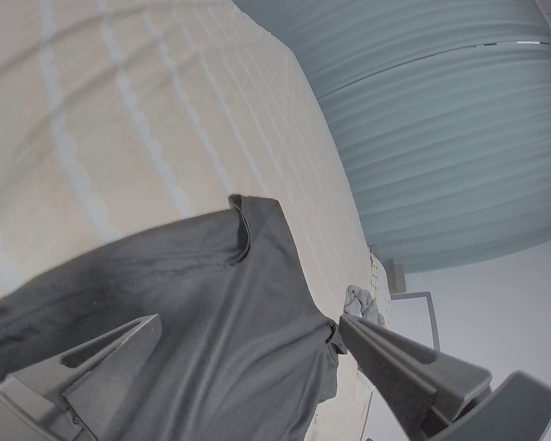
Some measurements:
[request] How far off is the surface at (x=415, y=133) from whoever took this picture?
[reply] Around 117.6 centimeters.
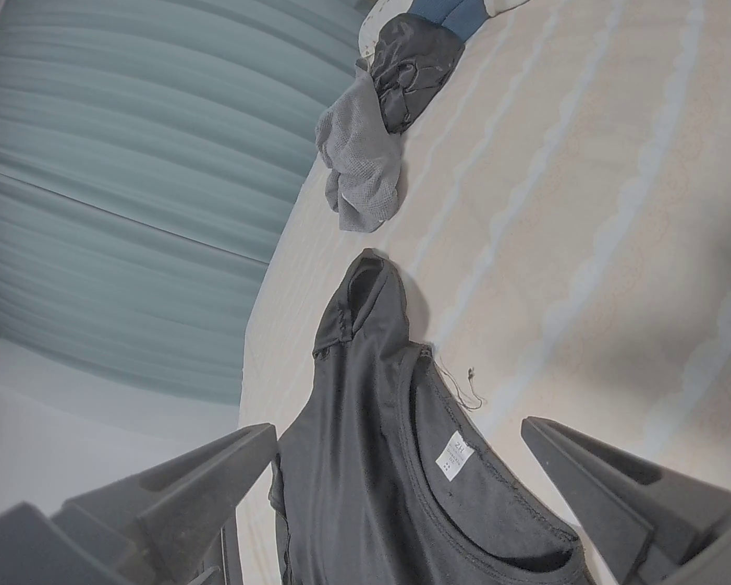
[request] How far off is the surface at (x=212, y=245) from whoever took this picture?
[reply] Around 154.1 centimeters.
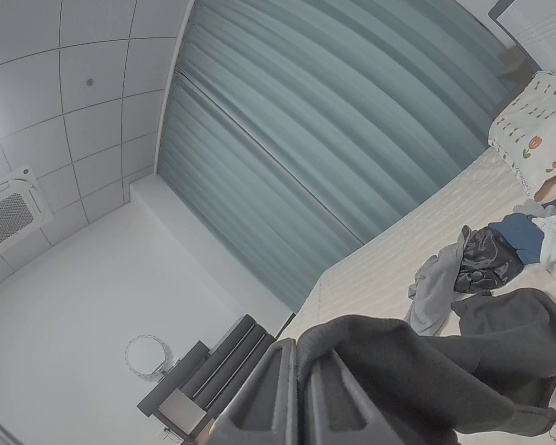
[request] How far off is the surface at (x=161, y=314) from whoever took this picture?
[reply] Around 273.6 centimeters.
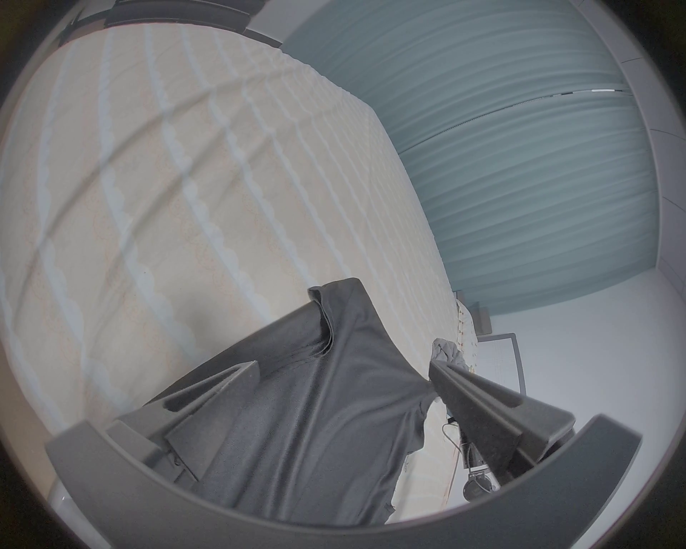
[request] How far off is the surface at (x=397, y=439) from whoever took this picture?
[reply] Around 30.5 centimeters.
